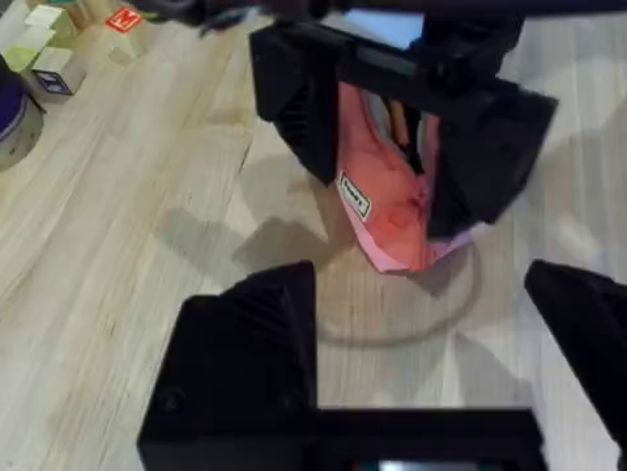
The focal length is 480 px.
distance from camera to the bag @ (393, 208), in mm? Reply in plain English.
The bag @ (393, 208) sits 311 mm from the camera.
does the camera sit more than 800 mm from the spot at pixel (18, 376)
no
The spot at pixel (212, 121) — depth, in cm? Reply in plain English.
The range from the camera to the spot at pixel (212, 121) is 43.7 cm.
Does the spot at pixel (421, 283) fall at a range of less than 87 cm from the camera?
yes
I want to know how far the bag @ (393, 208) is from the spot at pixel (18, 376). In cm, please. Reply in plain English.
Going straight from the bag @ (393, 208) to the spot at pixel (18, 376) covers 28.6 cm.
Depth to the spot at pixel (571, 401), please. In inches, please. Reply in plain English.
The depth of the spot at pixel (571, 401) is 12.2 in.
